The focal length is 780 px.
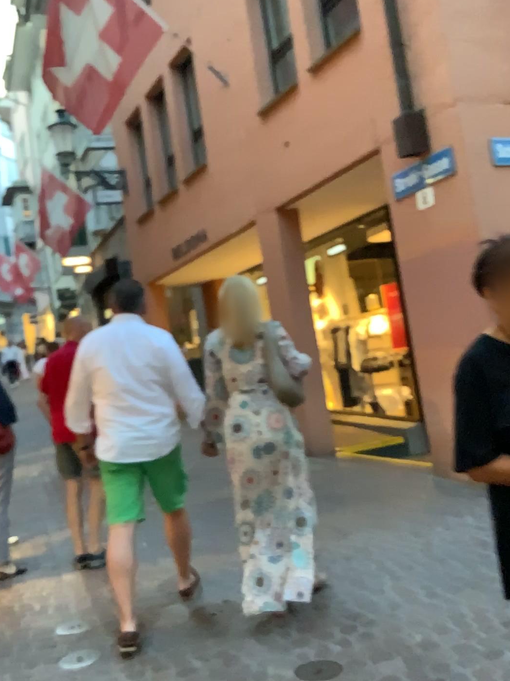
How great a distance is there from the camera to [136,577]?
4.65 meters

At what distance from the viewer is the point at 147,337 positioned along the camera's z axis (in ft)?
13.0

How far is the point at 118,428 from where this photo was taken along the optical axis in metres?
3.94

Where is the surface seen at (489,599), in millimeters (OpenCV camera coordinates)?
(1091, 1203, 3698)

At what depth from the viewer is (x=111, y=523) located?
3.92 metres

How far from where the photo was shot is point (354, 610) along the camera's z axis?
3.75m

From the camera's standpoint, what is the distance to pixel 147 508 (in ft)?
13.6

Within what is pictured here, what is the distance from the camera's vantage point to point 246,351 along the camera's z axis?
3.95m

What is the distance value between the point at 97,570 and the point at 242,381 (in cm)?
189

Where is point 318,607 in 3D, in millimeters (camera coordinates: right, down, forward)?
(309, 1293, 3851)

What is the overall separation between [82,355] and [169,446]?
0.65 m

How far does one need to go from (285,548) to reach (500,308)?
2067mm

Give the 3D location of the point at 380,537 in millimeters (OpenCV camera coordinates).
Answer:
(766, 1202, 4831)

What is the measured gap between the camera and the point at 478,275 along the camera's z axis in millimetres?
2073

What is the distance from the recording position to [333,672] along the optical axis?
3144 mm
